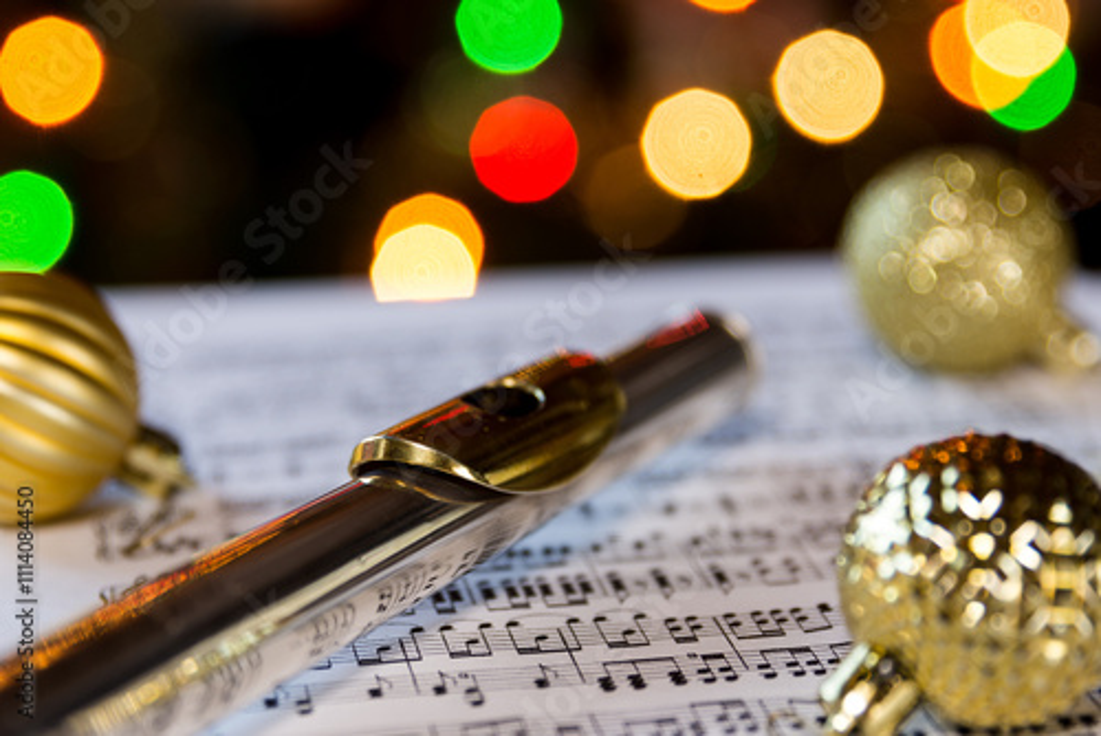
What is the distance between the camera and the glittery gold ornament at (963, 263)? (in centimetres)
Close to 29.9cm.
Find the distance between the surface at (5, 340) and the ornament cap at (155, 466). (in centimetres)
About 2.9cm, straight-line.
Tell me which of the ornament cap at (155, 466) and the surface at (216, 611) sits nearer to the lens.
That's the surface at (216, 611).
